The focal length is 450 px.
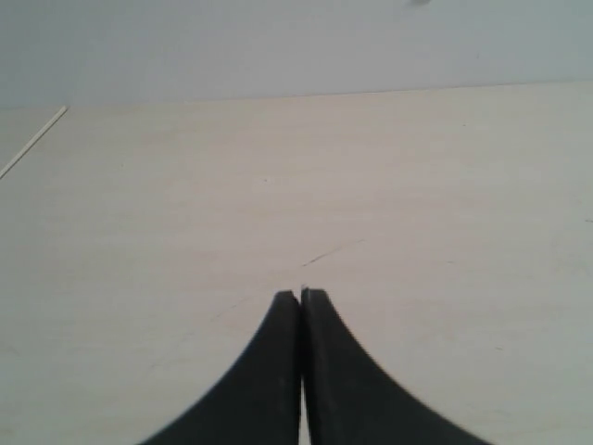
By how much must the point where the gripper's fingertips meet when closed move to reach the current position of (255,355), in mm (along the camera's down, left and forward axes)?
(-4, 9, -35)

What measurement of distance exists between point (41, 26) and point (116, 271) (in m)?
0.429

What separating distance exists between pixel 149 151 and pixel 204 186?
0.405 ft

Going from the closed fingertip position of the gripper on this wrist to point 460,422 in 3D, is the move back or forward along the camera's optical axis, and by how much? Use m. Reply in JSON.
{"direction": "forward", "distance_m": 0.156}

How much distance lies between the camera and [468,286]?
0.362 metres

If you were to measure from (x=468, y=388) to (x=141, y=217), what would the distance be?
338 mm

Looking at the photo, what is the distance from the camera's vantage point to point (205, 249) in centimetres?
42.1

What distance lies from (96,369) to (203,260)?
12.1 centimetres

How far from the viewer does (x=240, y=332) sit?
341 mm

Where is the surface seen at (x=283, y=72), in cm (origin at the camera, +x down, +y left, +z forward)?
(-19.0, 1.6, 67.1)

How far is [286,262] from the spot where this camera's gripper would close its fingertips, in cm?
28.0

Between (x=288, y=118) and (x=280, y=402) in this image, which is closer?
(x=280, y=402)

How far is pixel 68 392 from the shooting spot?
1.024 feet

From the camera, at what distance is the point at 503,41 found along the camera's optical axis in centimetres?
62.9

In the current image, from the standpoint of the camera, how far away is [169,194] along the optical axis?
502mm

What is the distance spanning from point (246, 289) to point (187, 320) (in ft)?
0.171

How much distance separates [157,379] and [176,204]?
21.0 cm

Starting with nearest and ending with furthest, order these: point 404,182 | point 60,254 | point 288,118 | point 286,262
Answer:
point 286,262 → point 60,254 → point 404,182 → point 288,118

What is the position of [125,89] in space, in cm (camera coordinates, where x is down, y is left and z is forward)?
(-17.1, 25.8, 69.9)

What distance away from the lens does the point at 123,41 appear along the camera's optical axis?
2.129 ft

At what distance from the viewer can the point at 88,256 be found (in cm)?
42.7

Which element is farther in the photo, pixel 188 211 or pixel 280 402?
pixel 188 211

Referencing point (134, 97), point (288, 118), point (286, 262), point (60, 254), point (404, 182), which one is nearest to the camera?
point (286, 262)

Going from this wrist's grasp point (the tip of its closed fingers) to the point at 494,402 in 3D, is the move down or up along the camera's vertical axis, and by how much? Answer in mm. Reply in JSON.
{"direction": "down", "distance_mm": 92}

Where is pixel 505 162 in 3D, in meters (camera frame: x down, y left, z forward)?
(-0.043, -0.230, 0.502)

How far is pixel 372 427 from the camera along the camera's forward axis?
61 millimetres

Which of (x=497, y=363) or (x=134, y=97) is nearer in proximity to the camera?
(x=497, y=363)
